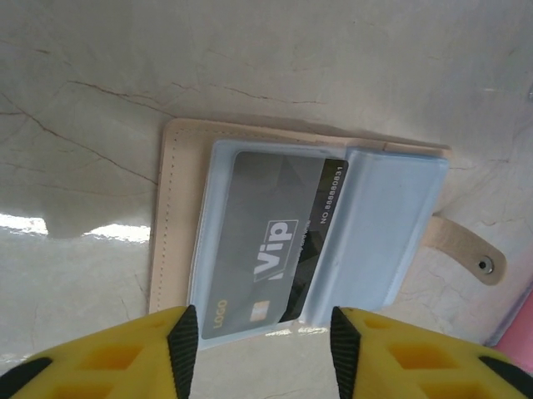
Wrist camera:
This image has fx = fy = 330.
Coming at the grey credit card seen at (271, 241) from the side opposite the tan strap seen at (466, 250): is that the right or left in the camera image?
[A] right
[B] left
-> [B]
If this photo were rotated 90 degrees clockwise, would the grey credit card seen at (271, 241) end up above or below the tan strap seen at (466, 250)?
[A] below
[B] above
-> [B]
